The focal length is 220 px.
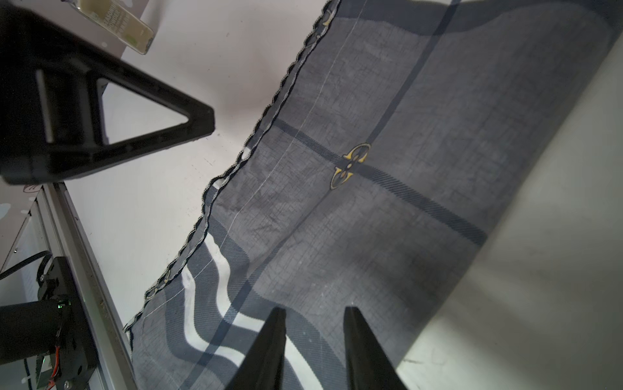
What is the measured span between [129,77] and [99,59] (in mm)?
11

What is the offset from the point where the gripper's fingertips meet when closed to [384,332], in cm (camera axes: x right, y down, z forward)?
(4.7, 3.2, 4.4)

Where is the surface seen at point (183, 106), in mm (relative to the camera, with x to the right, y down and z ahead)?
(-69, -44, 118)

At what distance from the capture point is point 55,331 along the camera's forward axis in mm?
283

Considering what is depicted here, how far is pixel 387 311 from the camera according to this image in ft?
0.46

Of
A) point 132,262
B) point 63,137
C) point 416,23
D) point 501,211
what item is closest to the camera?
point 63,137

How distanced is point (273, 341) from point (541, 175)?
0.525ft

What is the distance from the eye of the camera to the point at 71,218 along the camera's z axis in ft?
1.19

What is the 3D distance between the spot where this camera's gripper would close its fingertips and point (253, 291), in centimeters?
9.4

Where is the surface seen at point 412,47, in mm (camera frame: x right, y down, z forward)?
(76, -102, 163)

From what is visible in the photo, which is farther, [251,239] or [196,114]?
[251,239]

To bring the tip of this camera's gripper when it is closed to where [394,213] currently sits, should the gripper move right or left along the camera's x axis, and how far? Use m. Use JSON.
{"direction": "right", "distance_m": 0.055}

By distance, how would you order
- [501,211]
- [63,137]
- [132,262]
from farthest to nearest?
[132,262], [501,211], [63,137]

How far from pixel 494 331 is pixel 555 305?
0.102 feet

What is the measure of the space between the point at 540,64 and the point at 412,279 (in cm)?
14.1

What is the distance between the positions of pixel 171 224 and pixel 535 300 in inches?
12.23

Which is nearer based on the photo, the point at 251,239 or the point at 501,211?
the point at 501,211

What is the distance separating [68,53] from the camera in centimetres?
9.0

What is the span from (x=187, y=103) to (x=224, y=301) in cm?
14.7

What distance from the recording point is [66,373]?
26.4 cm

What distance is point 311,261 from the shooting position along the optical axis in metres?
0.16

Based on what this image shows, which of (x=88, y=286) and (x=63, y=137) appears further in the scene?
(x=88, y=286)

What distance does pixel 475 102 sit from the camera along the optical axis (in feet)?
0.45

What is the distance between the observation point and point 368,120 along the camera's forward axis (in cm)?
16.6

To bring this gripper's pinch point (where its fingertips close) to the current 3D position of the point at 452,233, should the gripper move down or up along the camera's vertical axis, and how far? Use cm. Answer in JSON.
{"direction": "up", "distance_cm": 2.8}

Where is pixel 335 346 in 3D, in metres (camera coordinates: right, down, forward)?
(0.017, 0.099, 0.151)

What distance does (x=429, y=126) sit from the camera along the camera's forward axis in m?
0.15
